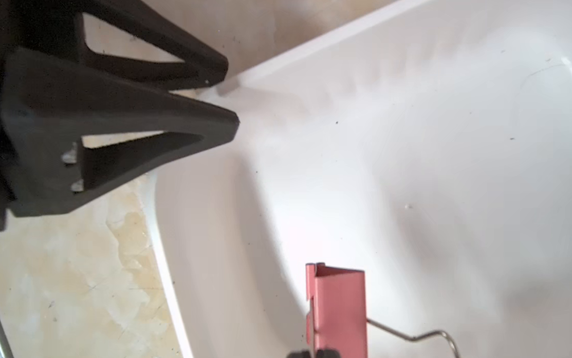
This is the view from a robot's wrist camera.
The spot at pixel (492,131) appears at a camera distance of 0.19 m.
The spot at pixel (123,104) and the spot at pixel (348,105) sit about 0.13 m from each other.
Of the spot at pixel (4,338) and the spot at pixel (354,227), the one in front from the camera's view is the spot at pixel (354,227).
Looking at the spot at pixel (123,104) and the spot at pixel (348,105), what sits nearer the lens is the spot at pixel (123,104).
The spot at pixel (191,329) sits 0.16 m from the camera.
